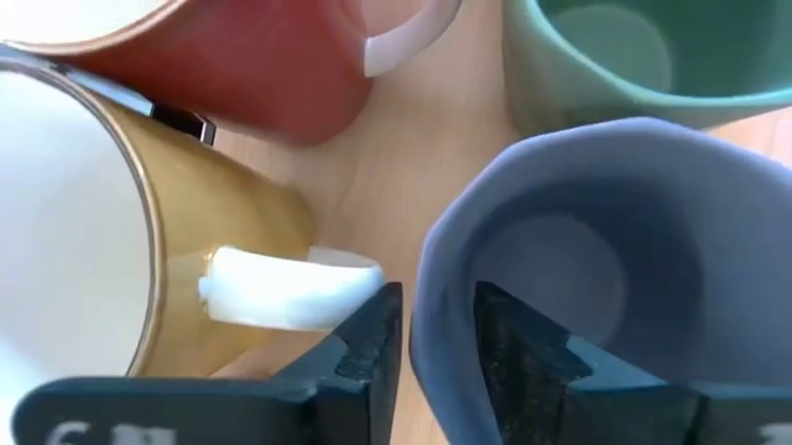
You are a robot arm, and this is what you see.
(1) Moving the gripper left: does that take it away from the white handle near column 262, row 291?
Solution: no
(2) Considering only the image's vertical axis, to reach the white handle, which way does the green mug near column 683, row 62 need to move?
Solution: down
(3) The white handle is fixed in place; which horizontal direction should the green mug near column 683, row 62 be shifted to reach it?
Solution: left
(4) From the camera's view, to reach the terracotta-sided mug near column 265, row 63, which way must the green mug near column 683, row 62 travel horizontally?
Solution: left
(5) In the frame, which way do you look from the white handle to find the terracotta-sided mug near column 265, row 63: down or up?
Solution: up
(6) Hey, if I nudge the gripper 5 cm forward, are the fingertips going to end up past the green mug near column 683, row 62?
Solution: no
